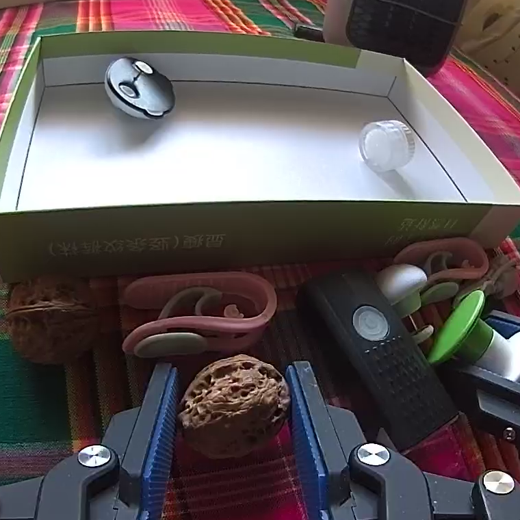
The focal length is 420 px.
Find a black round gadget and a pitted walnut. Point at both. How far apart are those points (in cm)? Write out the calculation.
Black round gadget: pixel (139, 89), depth: about 19.6 cm
Pitted walnut: pixel (235, 405), depth: about 10.0 cm
Offset in the image plane: about 13.2 cm
Depth offset = 19.6 - 10.0 = 9.6 cm
Distance = sqrt(offset in the image plane^2 + depth offset^2) = sqrt(13.2^2 + 9.6^2) = 16.3 cm
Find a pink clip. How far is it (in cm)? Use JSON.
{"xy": [198, 313], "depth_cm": 13.1}
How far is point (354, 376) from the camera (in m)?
0.12
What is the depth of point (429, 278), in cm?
15.4
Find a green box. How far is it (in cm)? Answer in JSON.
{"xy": [245, 230], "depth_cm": 14.2}
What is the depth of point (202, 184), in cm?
18.5
